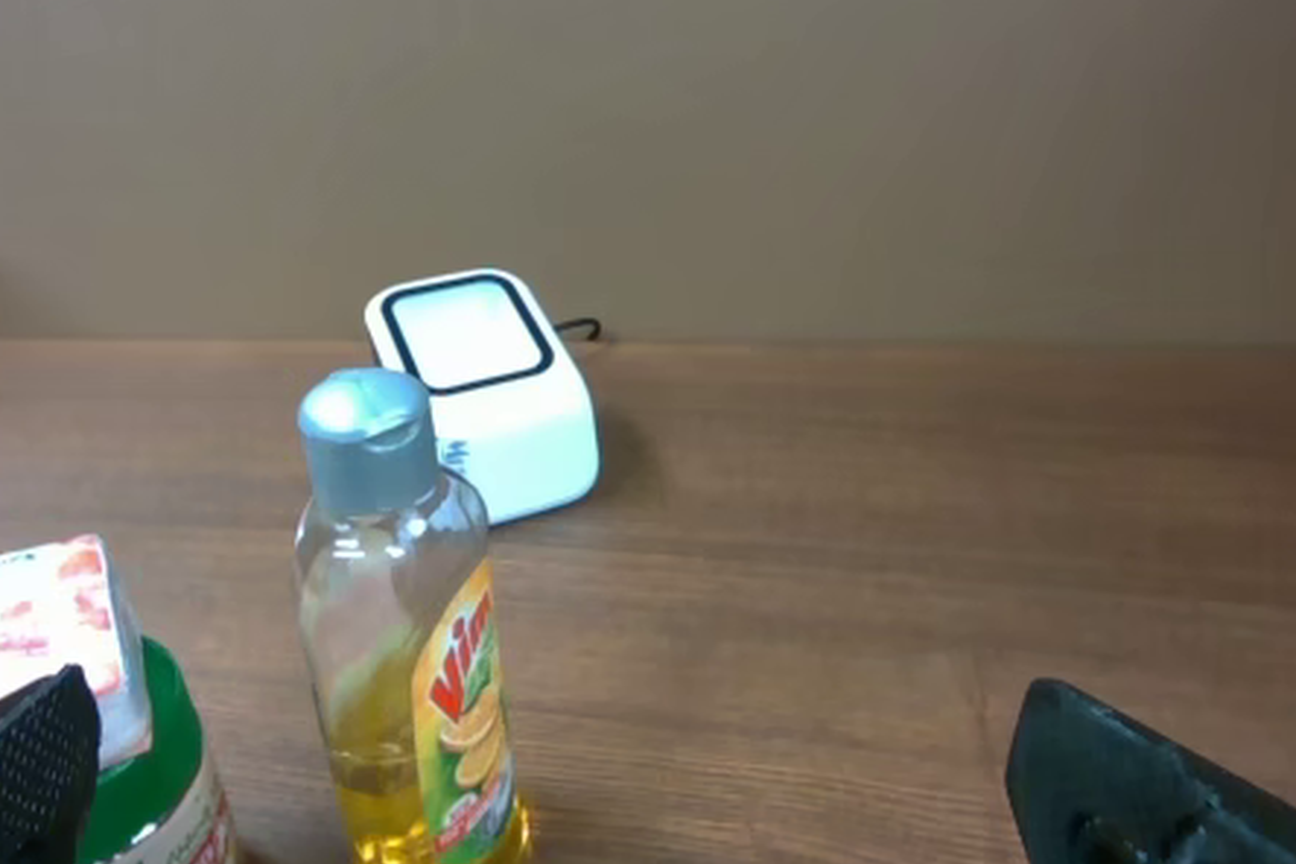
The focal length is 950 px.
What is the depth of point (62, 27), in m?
0.611
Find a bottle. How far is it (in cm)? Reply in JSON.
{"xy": [398, 623], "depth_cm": 22.9}
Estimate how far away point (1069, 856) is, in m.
0.084
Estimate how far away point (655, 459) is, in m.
0.501
